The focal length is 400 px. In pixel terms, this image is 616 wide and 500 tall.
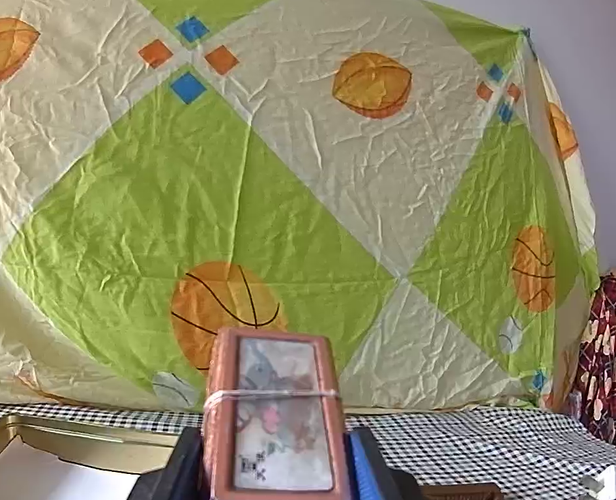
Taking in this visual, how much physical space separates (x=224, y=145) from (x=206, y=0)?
244 mm

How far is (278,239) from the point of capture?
50.3cm

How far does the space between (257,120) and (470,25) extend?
0.517 m

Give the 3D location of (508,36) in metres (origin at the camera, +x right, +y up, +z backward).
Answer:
(0.438, 0.495, -0.710)

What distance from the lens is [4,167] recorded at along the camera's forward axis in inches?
15.33

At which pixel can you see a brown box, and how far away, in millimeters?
(274, 426), 103 millimeters

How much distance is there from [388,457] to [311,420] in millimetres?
369

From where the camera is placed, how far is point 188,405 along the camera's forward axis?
47.9cm

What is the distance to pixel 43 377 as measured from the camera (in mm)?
415

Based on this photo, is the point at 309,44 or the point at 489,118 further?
the point at 489,118

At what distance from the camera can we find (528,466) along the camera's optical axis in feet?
1.263

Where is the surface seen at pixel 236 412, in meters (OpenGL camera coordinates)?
(-0.020, -0.046, -0.104)

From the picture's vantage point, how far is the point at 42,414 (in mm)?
391

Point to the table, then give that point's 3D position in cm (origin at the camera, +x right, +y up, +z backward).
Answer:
(515, 432), at (32.1, -25.4, -49.4)

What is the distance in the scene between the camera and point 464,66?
64.7cm

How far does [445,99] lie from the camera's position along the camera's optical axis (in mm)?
620

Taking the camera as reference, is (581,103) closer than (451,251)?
No

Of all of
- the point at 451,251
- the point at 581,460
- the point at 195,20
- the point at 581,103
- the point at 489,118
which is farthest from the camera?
the point at 581,103

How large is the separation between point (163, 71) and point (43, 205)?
229 mm
